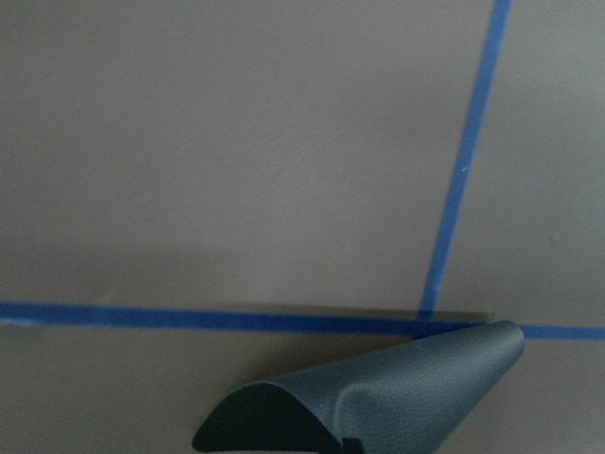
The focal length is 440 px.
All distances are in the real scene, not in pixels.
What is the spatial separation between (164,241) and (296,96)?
8.8cm

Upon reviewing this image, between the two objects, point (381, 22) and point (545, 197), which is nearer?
point (381, 22)

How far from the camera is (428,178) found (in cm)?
23.2

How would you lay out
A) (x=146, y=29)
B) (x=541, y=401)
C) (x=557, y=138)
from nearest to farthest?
(x=146, y=29)
(x=557, y=138)
(x=541, y=401)

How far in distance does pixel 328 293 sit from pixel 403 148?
0.09m

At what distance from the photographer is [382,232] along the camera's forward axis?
0.23 m

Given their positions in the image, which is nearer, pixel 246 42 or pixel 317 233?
pixel 246 42

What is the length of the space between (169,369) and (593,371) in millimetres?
303

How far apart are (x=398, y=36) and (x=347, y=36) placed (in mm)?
27

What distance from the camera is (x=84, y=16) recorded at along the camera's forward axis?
6.39 inches

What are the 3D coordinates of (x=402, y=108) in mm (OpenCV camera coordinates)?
(49, -58, 216)

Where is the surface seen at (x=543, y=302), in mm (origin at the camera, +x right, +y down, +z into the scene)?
(158, 50, 286)

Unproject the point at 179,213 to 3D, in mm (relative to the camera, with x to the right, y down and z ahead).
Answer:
(-55, -5, 193)

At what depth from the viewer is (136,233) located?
0.621ft

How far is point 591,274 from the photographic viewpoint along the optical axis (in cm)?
29.5

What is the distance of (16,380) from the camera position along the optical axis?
0.19 metres

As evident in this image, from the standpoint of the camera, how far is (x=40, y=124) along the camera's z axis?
0.548 feet

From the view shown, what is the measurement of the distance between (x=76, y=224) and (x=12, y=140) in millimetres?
39

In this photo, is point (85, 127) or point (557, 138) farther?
point (557, 138)

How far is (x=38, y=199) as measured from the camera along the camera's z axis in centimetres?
17.3

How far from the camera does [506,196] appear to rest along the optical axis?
25.3cm

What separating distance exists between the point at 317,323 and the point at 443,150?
0.11 meters

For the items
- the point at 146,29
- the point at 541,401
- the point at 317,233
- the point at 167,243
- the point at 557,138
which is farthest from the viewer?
the point at 541,401
